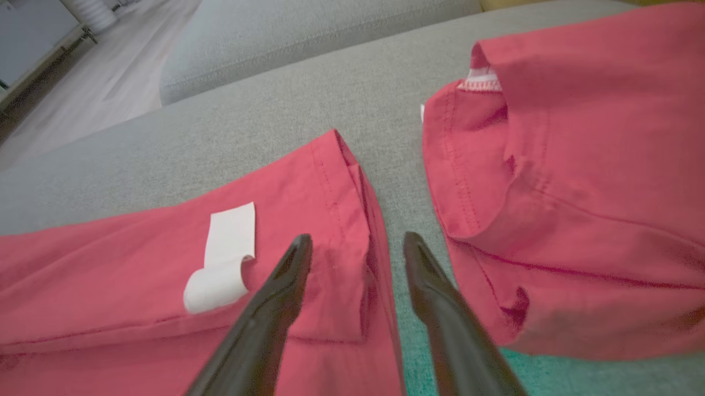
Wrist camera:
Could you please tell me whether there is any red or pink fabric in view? Yes, there is pinkish-red fabric in view.
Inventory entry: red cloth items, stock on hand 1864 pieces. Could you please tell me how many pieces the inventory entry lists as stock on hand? The entry lists 1864 pieces on hand.
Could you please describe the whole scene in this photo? Two pieces of pinkish-red fabric lie on a grey upholstered surface, one folded fairly flat with a white tag on it and the other more loosely bunched. Two dark, blurry gripper fingers reach in from the bottom edge. A pale wood-look floor is visible in the upper left.
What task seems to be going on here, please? Handling or folding red fabric items.
How far is the white label at (226,252) away from the garment at (110,264), in inches? Just the number. 2.9
